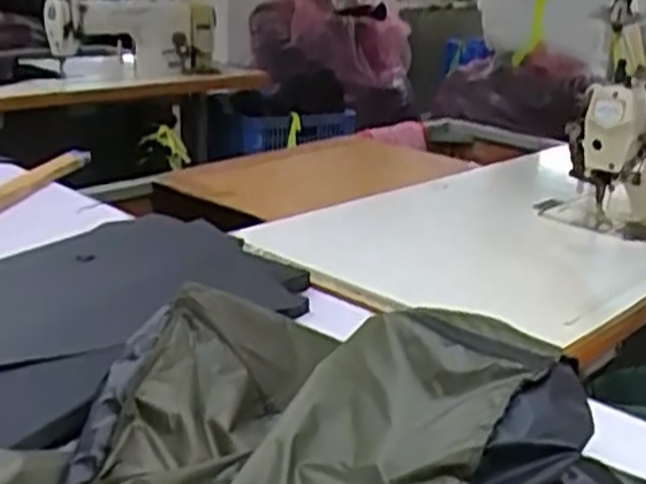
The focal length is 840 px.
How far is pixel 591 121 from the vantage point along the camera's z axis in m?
1.29

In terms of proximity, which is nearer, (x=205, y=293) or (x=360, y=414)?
(x=360, y=414)

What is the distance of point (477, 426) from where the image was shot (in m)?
0.59

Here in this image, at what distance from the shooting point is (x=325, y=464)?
22.27 inches

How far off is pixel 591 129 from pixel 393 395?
0.82 meters

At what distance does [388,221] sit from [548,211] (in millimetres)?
271

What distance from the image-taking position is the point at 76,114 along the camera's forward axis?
219.5cm

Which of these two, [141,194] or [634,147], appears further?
[141,194]

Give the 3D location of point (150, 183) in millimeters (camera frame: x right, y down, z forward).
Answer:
(-303, -103, 1488)

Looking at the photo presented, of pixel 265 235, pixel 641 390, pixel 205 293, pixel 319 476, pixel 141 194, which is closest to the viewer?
pixel 319 476

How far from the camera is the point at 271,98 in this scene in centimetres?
288.4

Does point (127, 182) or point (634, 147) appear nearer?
point (634, 147)

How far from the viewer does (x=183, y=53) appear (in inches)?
98.74

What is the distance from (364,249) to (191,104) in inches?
53.20

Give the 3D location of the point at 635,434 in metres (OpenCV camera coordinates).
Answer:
(0.297, 0.184, 0.784)

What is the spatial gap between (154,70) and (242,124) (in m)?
0.29

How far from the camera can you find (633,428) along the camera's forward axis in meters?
0.80

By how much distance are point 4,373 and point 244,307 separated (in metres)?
0.22

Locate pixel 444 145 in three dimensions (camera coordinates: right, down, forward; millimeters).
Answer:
(299, -236, 2045)

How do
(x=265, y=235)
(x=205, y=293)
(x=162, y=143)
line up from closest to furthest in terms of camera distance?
(x=205, y=293) → (x=265, y=235) → (x=162, y=143)

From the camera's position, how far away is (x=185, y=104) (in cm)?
255.1

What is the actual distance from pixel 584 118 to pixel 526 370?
30.81 inches

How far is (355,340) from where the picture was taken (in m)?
0.66
